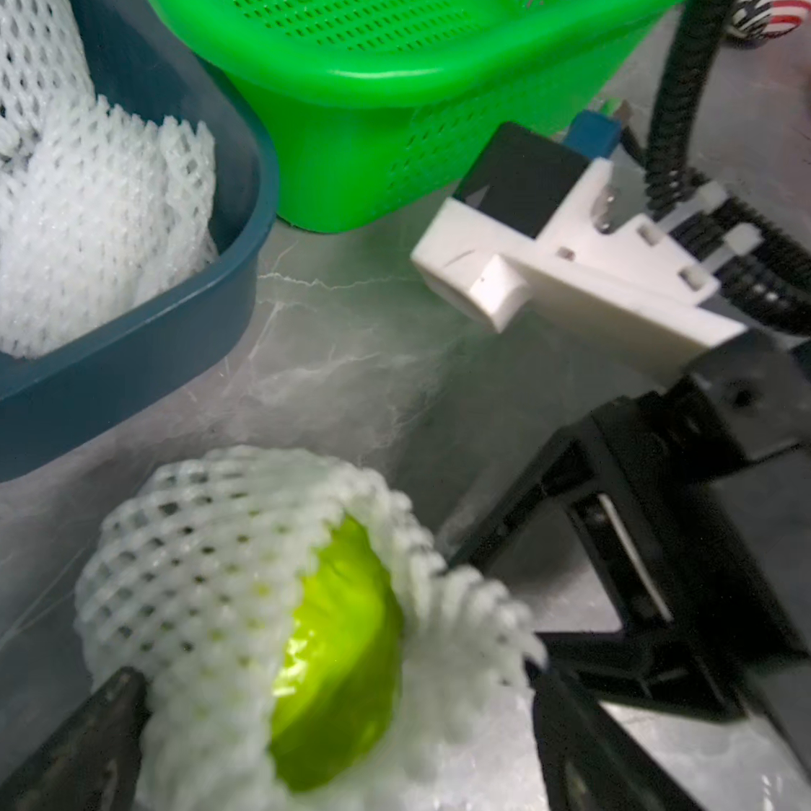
Measured from the fingertips, the bumpy bright green custard apple at pixel x=340, y=658 is 0.6 centimeters away.
